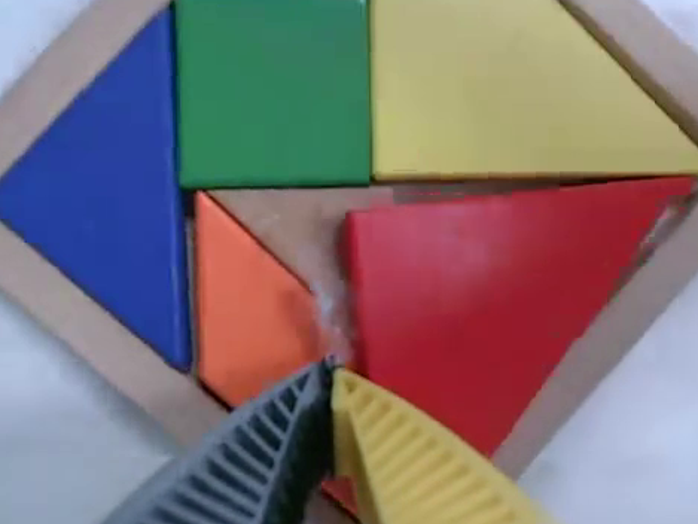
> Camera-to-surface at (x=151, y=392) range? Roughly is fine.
129 millimetres
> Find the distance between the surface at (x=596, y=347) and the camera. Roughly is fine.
133 millimetres
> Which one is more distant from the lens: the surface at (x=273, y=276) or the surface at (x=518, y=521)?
The surface at (x=273, y=276)
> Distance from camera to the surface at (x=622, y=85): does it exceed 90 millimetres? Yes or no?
Yes
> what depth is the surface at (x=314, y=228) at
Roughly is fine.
131 millimetres
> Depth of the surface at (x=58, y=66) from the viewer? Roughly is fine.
127 millimetres
